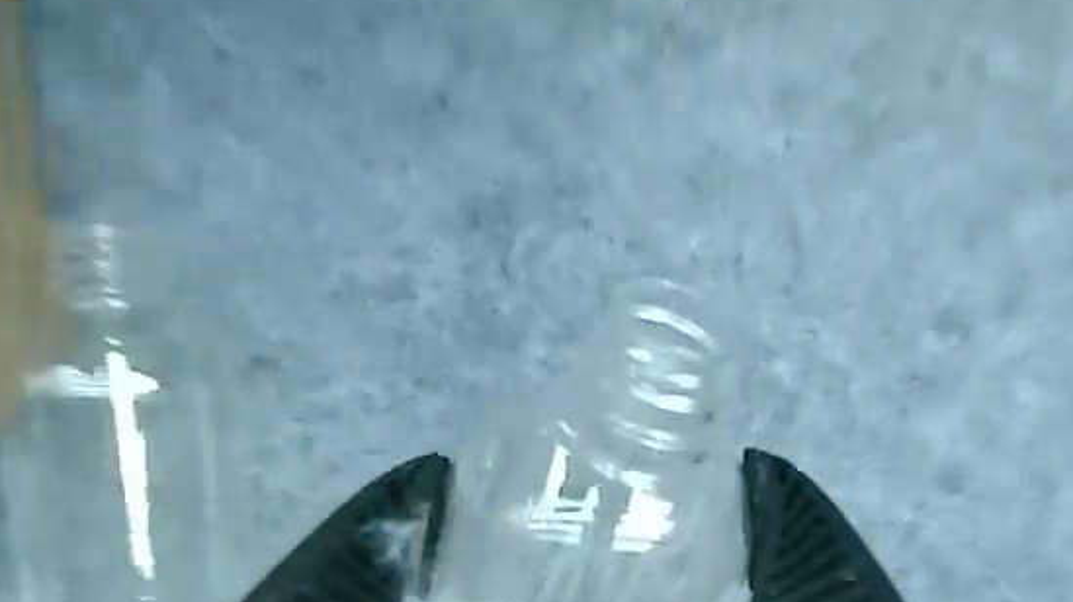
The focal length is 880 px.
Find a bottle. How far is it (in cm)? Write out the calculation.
Pixel: (112, 489)
Edge pixels: (5, 493), (214, 462)
Span in the image = √((214 - 5)² + (493 - 462)²) = 211 px
Real span ≈ 4.7 cm
Depth = focal length · real span / span in the image = 880 · 4.7 / 211 = 19.6 cm
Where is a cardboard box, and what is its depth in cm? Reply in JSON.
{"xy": [2, 313], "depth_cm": 16.2}
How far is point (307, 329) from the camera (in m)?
0.180
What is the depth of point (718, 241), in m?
0.173
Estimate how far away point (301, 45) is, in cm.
16.1
